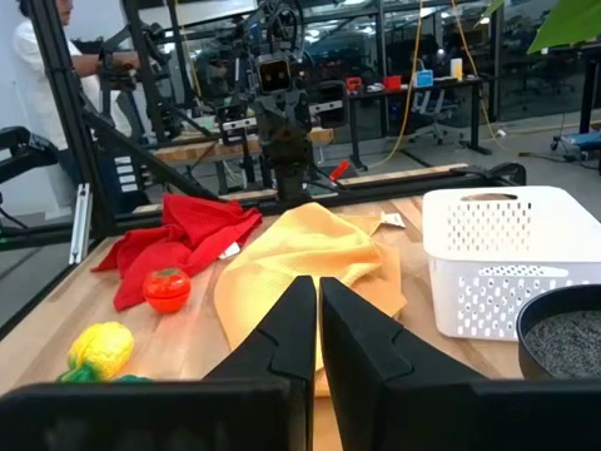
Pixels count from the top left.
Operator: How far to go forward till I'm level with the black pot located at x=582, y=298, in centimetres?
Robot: 12.2 centimetres from the fingertips.
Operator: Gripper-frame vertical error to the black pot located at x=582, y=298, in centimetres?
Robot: The gripper's vertical error to the black pot located at x=582, y=298, expressed in its own frame, is 7.5 centimetres down.
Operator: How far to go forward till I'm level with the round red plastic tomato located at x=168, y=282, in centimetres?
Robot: 31.7 centimetres from the fingertips.
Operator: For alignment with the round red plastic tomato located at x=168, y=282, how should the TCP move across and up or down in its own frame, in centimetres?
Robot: Move the gripper 14.6 centimetres to the left and 17.1 centimetres down.
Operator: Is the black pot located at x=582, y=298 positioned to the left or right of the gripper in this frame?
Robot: The black pot located at x=582, y=298? right.
